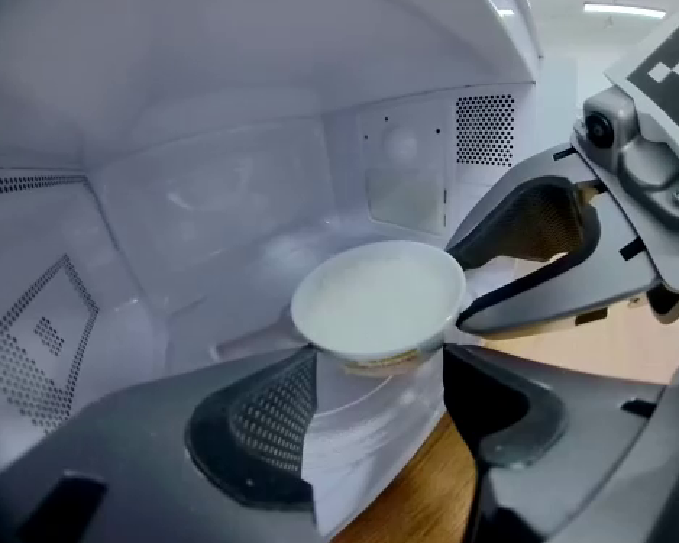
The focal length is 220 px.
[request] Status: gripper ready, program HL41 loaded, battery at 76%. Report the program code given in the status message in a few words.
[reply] Program HL41
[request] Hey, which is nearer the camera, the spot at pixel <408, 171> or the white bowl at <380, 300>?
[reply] white bowl at <380, 300>
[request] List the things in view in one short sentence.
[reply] A white bowl, the inside of a microwave, grey and black gripper fingers, and a wooden surface are in view.
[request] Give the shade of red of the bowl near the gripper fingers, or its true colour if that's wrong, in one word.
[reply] White
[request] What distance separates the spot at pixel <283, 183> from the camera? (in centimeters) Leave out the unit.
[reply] 28.4
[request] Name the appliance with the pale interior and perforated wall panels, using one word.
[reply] Microwave
